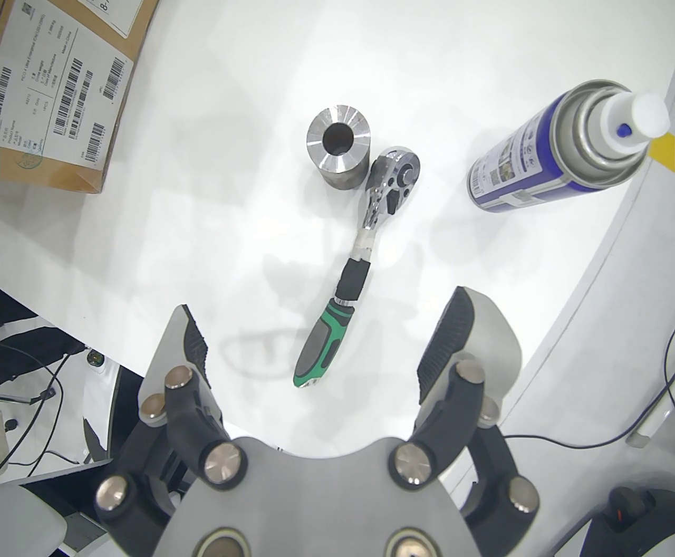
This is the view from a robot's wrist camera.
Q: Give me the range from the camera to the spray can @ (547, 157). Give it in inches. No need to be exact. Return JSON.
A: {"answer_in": 4}
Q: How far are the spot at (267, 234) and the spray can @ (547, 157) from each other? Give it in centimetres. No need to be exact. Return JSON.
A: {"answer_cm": 19}
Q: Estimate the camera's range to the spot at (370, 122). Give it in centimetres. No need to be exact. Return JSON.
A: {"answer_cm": 19}
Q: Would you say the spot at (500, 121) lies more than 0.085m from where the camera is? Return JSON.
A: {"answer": true}
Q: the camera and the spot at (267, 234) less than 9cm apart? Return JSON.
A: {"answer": false}
